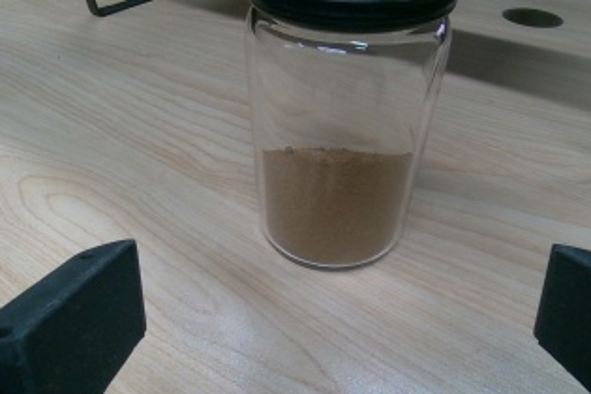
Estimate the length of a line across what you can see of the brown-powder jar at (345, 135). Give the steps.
True size ≈ 4.4 cm
Edge pixels: (252, 135), (424, 135)
Size in the image = 424 − 252 = 172 px
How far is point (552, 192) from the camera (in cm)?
15.0
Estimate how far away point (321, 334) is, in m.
0.110
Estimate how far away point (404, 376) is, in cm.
10.2
